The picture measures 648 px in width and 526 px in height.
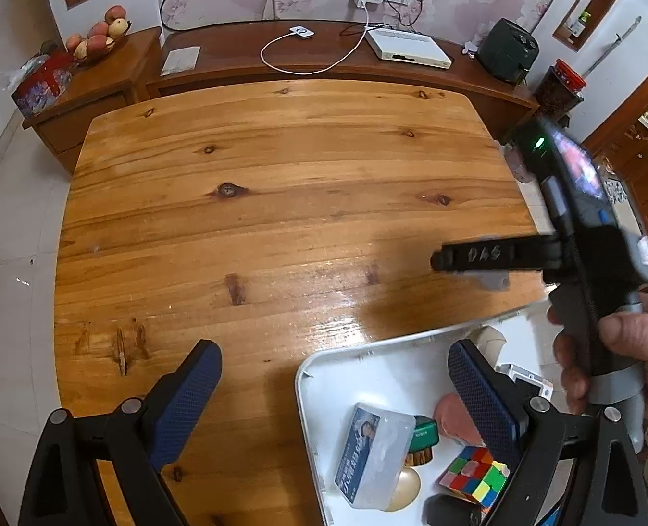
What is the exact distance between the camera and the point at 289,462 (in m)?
0.22

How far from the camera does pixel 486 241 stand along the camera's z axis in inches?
6.17

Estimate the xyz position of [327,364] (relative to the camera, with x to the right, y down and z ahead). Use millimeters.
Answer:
(2, 91, 252)

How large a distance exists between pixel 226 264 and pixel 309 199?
0.11 metres

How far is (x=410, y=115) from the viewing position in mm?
384

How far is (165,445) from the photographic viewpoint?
0.07 meters

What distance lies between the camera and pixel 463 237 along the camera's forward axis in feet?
1.06

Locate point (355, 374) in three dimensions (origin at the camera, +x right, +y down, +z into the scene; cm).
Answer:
(2.8, 10.1, 25.3)

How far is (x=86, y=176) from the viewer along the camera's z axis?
280 mm

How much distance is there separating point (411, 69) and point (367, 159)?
839 mm

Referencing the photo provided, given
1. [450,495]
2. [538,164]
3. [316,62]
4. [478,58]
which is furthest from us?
[478,58]

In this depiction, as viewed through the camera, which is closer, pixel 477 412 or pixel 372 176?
pixel 477 412

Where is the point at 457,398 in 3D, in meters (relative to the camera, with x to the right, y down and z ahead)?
(0.128, 0.132, 0.244)

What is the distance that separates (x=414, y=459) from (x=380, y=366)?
0.313 ft

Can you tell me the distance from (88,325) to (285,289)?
216mm

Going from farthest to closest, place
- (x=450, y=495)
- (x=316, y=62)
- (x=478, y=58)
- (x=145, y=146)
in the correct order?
1. (x=478, y=58)
2. (x=316, y=62)
3. (x=145, y=146)
4. (x=450, y=495)

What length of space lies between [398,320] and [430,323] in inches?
1.44

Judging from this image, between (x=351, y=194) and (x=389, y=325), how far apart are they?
147mm

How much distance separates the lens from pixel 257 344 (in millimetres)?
253

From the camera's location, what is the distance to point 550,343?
0.871 feet

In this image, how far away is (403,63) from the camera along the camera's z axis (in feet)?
2.92

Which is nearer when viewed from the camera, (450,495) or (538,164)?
(538,164)

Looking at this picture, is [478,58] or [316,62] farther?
[478,58]
